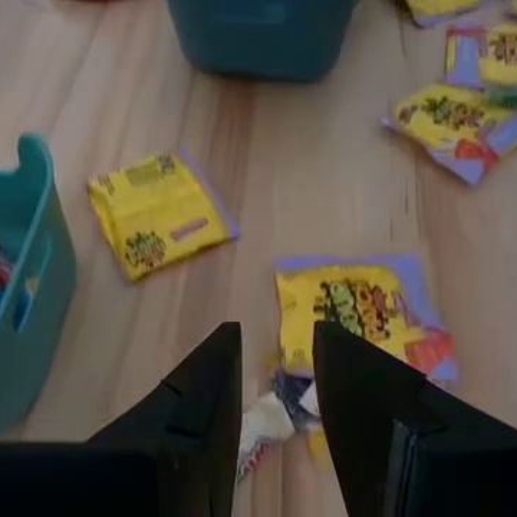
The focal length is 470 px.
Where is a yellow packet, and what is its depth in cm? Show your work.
Pixel: (162, 217)
Edges: (104, 233), (209, 189)
Size in pixels = √((209 − 104)² + (233 − 189)²) = 114 px
True size ≈ 7.0 cm
Distance from the camera = focal length × true size ÷ size in pixels = 470 × 7.0 ÷ 114 = 28.9 cm
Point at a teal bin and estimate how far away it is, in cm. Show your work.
Pixel: (262, 38)
Edges: (180, 40), (342, 40)
Size in pixels = 342 − 180 = 162 px
True size ≈ 11.5 cm
Distance from the camera = focal length × true size ÷ size in pixels = 470 × 11.5 ÷ 162 = 33.4 cm
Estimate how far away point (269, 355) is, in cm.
24.2
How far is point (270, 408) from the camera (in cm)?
21.4
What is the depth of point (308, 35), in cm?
30.6
